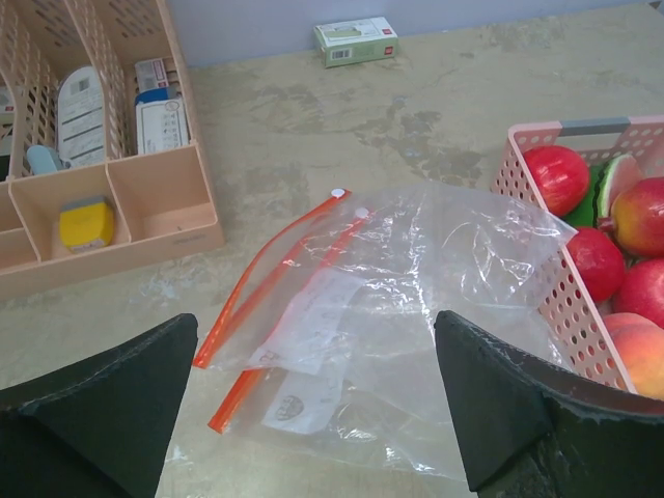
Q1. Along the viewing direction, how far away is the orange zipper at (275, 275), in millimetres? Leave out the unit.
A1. 392

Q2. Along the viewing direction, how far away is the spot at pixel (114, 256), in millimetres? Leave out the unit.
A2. 385

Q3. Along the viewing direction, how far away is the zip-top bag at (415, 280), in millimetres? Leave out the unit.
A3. 332

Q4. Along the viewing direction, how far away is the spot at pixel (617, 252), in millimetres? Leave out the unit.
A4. 369

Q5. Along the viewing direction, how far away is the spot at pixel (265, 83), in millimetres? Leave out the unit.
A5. 564

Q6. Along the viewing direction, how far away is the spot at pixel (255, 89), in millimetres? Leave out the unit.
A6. 557

